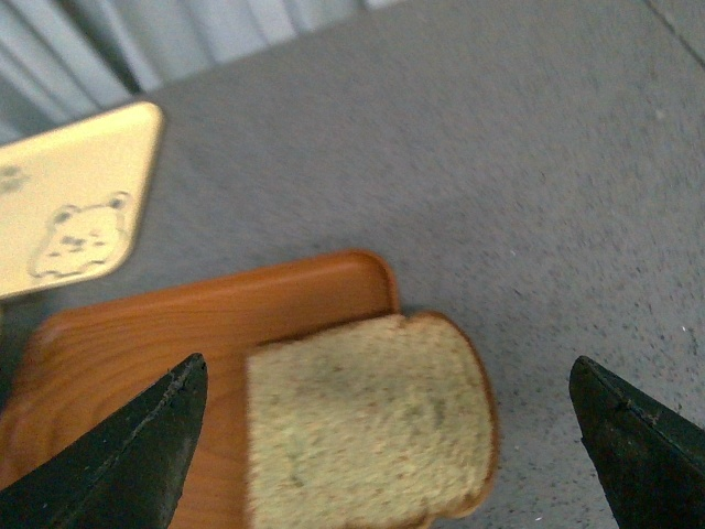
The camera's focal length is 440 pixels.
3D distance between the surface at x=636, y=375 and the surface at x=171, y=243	357 mm
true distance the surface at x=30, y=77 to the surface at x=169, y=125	175 mm
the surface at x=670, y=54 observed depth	338 mm
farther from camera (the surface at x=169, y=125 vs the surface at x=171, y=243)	The surface at x=169, y=125
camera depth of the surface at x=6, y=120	546 mm
